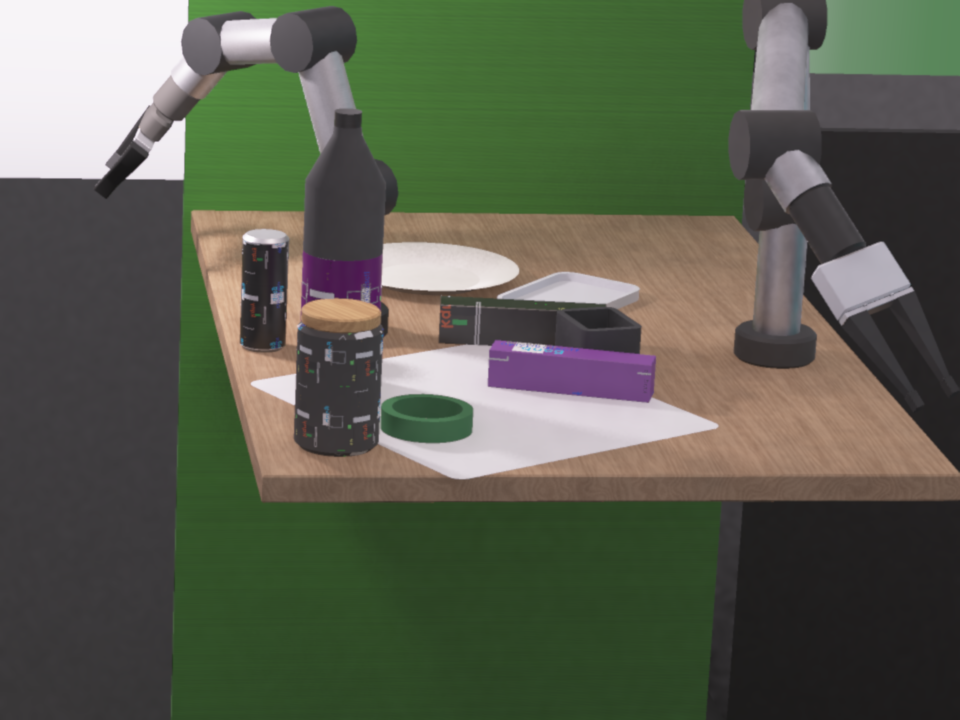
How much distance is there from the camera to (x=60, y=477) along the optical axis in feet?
19.839

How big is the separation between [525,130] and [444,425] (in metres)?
1.018

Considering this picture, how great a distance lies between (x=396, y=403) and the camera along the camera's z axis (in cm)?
360.6

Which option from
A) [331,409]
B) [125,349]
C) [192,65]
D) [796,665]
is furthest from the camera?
[125,349]

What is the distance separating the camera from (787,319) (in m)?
3.878

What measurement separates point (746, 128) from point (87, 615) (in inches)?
87.02

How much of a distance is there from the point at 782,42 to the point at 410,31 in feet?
2.732

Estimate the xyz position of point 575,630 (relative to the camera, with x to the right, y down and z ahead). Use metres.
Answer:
(0.134, 0.379, 4.708)

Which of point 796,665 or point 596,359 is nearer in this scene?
point 596,359

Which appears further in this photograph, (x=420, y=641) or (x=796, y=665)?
(x=796, y=665)

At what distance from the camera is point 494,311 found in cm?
389.7

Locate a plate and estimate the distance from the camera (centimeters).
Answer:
[442, 268], 421.5 centimeters

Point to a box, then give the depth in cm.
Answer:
[571, 371], 372.9 cm

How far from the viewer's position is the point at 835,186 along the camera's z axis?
15.959 feet

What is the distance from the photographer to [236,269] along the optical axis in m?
4.178

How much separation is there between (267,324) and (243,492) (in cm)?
78.7

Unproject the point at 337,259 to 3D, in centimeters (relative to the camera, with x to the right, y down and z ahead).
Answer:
(-15.5, -10.9, 364.4)

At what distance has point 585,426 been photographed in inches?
142.94

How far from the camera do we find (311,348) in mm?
3460
